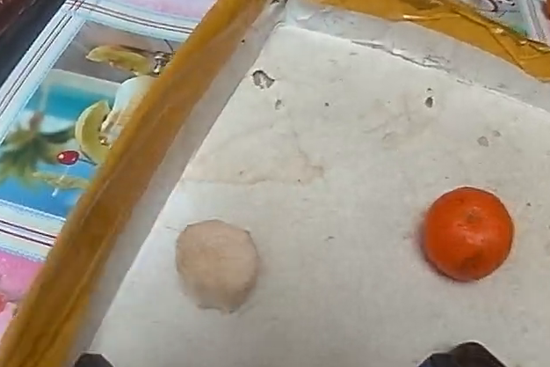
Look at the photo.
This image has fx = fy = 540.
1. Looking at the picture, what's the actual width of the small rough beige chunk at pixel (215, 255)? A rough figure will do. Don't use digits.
Three centimetres.
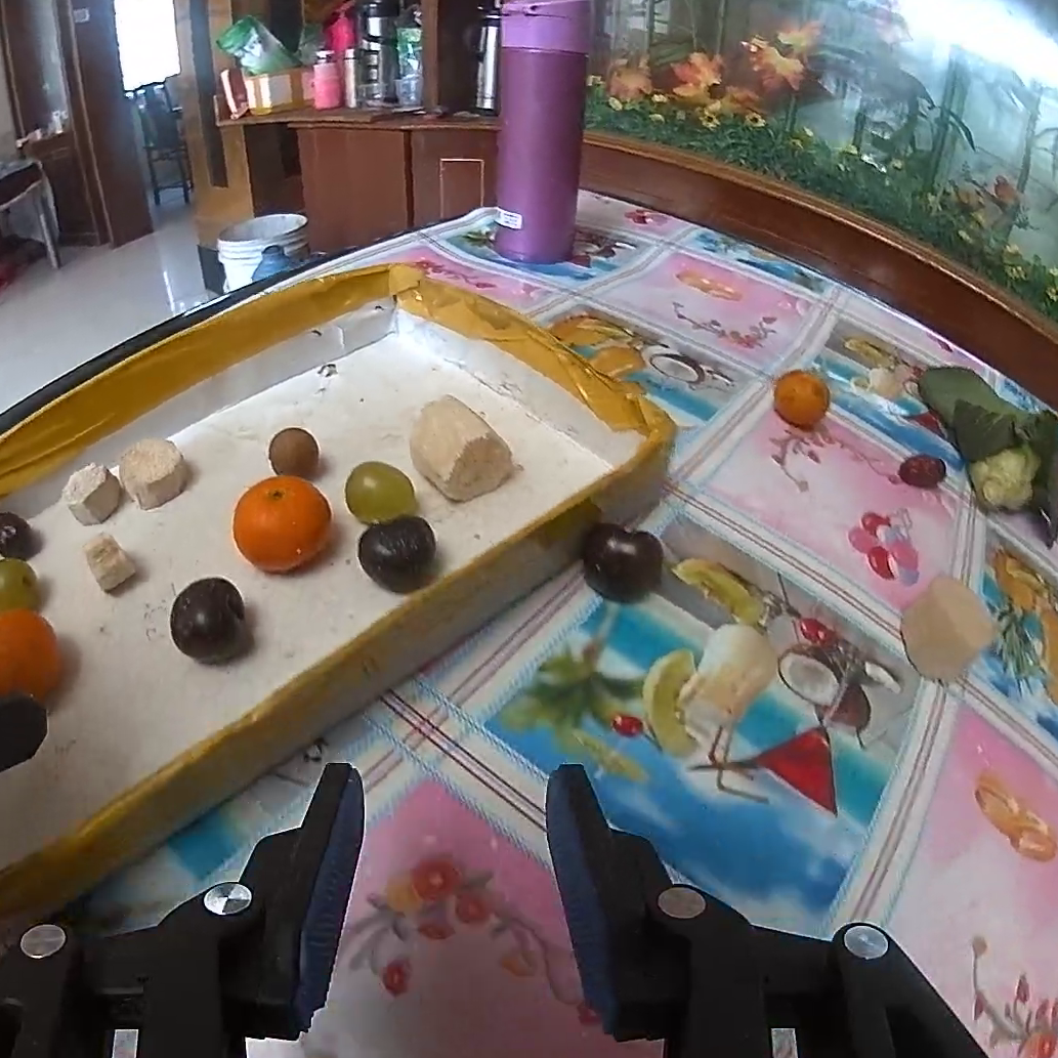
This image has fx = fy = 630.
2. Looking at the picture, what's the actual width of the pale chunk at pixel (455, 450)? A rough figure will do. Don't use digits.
Four centimetres.
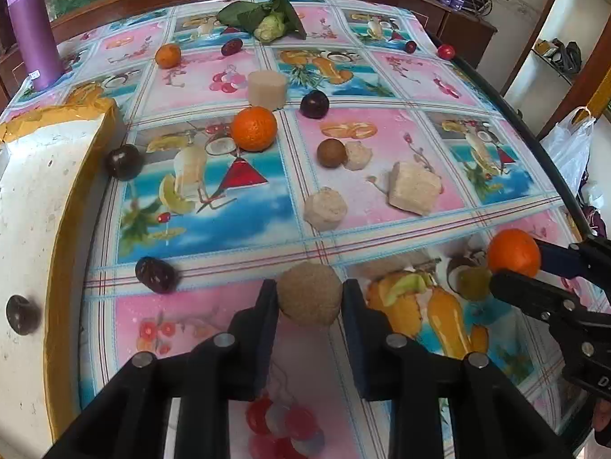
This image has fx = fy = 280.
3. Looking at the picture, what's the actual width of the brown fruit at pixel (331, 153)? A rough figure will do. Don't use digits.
Two centimetres.
